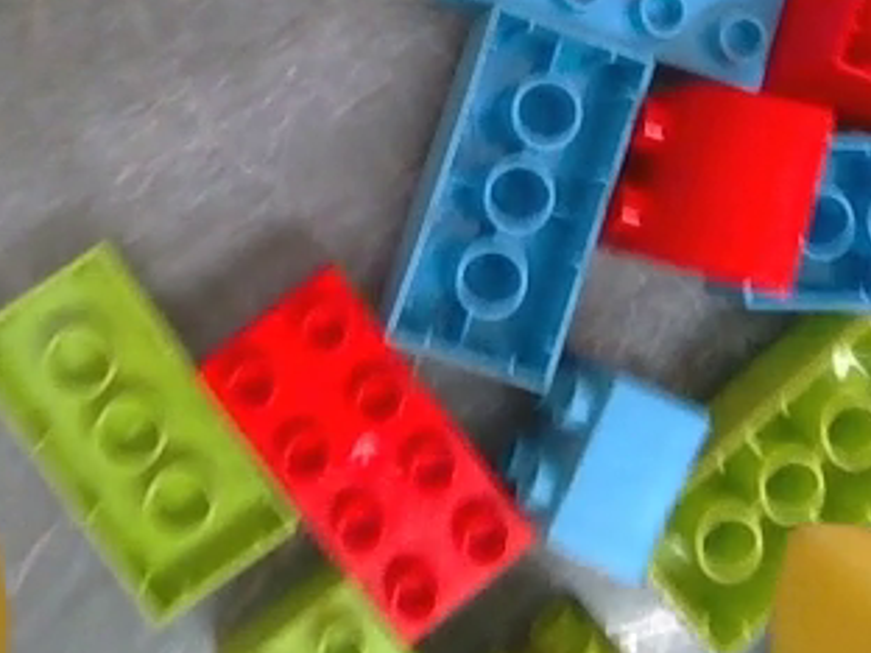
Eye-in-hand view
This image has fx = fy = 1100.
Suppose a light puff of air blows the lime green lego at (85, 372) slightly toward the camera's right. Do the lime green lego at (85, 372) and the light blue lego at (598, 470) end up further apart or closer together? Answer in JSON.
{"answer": "closer together"}
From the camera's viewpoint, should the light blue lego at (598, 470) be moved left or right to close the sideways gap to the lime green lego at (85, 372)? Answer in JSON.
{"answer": "left"}
